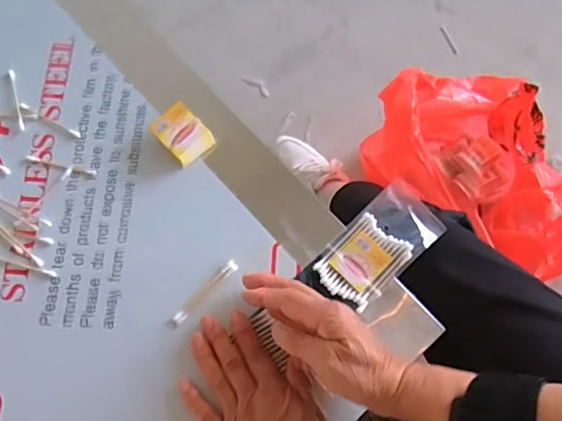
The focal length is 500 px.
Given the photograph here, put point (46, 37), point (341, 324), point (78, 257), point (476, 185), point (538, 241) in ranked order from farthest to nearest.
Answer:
point (476, 185) > point (538, 241) > point (46, 37) > point (78, 257) > point (341, 324)

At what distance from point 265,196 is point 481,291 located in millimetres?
215

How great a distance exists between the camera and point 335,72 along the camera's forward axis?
41.34 inches

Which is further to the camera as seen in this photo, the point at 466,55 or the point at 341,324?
the point at 466,55

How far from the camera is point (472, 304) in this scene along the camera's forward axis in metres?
0.44

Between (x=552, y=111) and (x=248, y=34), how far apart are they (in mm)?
654

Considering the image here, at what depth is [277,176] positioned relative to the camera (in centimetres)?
49.1

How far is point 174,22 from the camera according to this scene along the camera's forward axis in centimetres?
105.4

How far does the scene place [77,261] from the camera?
471mm

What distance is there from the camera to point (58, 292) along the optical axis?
1.516 feet

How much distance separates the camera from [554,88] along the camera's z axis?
1044 millimetres

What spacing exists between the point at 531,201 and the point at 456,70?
409 millimetres

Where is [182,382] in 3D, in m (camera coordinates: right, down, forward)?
(-0.083, 0.146, 0.425)

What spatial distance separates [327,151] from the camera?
0.98 m

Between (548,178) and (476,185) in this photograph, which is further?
(476,185)

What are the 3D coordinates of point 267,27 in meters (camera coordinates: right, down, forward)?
(-0.029, -0.390, 1.087)

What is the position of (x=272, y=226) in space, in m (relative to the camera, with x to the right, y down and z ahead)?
(-0.008, 0.015, 0.476)

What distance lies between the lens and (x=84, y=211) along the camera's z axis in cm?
48.5

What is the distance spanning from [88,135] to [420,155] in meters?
0.43

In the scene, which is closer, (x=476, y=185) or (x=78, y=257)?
(x=78, y=257)

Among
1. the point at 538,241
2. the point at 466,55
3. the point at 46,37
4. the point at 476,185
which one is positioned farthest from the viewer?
the point at 466,55

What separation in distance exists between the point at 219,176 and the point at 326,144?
524mm

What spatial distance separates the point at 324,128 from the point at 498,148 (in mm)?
326
